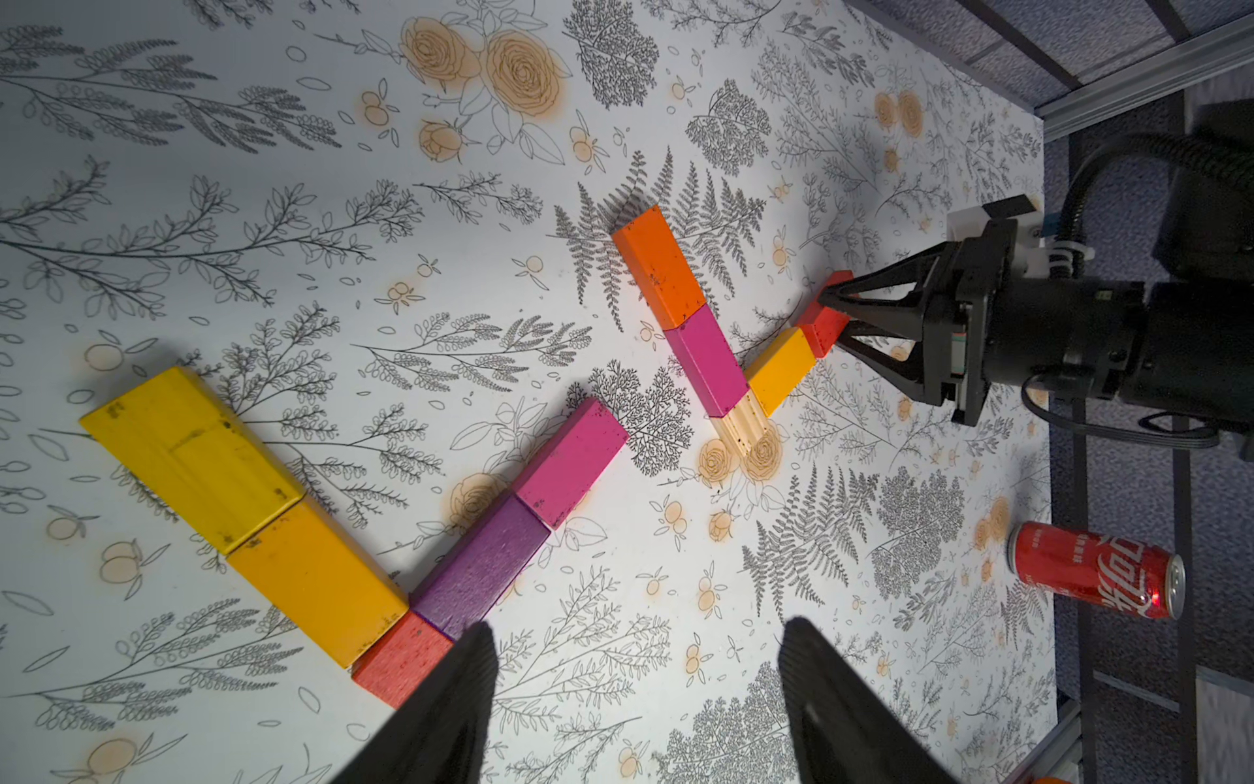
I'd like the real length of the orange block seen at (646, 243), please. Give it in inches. 2 inches.
